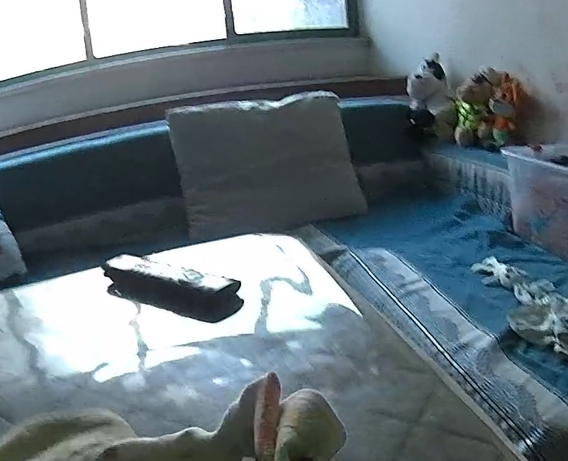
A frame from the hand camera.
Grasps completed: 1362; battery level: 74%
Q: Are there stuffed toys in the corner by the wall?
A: Yes, there are.
Q: Which is farther from the spot the photo was taken from, the point at 95,137 or the point at 249,267? Answer in JSON.
A: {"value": "point at 95,137"}
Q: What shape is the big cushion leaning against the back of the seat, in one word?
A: Square
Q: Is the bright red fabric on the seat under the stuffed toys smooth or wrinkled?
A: The fabric is blue, not red.
Q: Does the point at 144,242 appear deeper in the image than the blue-covered bench at 428,245? Answer in JSON.
A: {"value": true}
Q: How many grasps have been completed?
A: 1362 grasps have been completed.
